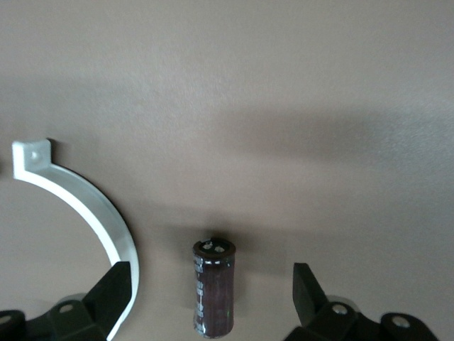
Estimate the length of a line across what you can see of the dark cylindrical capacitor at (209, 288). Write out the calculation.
Physical size ≈ 2.5 cm
Endpoints: (196, 288), (233, 288)
Size in pixels = 233 − 196 = 37 px
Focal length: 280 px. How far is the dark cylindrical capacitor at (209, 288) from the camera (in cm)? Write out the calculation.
Distance from the camera = focal length × physical size ÷ size in pixels = 280 × 2.5 ÷ 37 = 18.9 cm
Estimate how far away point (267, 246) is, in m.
0.198
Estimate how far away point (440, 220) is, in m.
0.180
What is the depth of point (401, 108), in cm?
16.9
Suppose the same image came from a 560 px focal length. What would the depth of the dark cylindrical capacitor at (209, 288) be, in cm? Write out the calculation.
Distance from the camera = focal length × physical size ÷ size in pixels = 560 × 2.5 ÷ 37 = 37.8 cm
